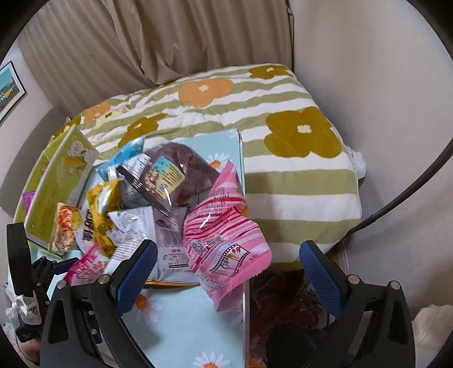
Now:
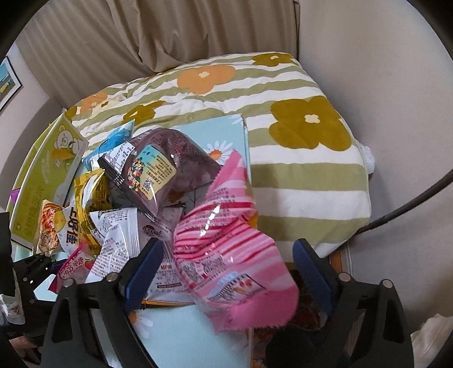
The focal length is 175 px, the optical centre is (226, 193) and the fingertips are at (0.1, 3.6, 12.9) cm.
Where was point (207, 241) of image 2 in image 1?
[210, 225]
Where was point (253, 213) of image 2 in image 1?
[244, 207]
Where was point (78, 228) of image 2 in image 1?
[94, 228]
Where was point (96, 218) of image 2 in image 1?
[115, 216]
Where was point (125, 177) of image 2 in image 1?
[143, 182]
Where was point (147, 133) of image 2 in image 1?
[159, 146]
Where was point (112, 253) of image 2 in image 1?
[132, 240]
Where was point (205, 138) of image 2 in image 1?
[207, 150]
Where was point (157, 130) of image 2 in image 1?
[168, 145]
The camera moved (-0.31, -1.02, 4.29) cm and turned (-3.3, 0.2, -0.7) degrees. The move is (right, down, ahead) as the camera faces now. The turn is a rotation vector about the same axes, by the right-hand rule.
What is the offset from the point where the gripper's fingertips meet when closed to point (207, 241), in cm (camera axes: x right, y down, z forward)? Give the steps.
Match in image 1: (210, 225)
Lens distortion: small
Without the rotation = (210, 225) rotated by (3.3, -0.2, 0.7) degrees = (209, 214)
Disparity in y = 214 - 241 = -27 px
Pixels from centre = 214 - 193 = 21 px
Depth = (focal length * move down - pixels from centre * move ahead) / disparity = (175 * (-1.02) - 21 * 4.29) / (-27) = (-178.5 - 90.09) / (-27) = -268.59 / (-27) = 9.9 cm
Right of the camera = (x - centre x) * depth / focal length = (207 - 226) * 9.9 / 175 = -1.1 cm
Down from the camera = (y - centre y) * depth / focal length = (241 - 193) * 9.9 / 175 = 2.7 cm
From the fingertips = (right, down, depth) - fingertips = (-1.1, 2.7, 9.9) - (0.1, 3.6, 12.9) = (-1.2, -0.9, -3.0) cm
Between the fingers? maybe
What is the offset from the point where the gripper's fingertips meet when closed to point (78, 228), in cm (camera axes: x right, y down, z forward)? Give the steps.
Match in image 1: (94, 228)
Lens distortion: too large to triangulate
Depth: about 15.1 cm
Right of the camera: about -18.0 cm
Down from the camera: about 4.2 cm
From the fingertips = (right, down, depth) - fingertips = (-18.0, 4.2, 15.1) - (0.1, 3.6, 12.9) = (-18.1, 0.6, 2.2) cm
Between the fingers? no
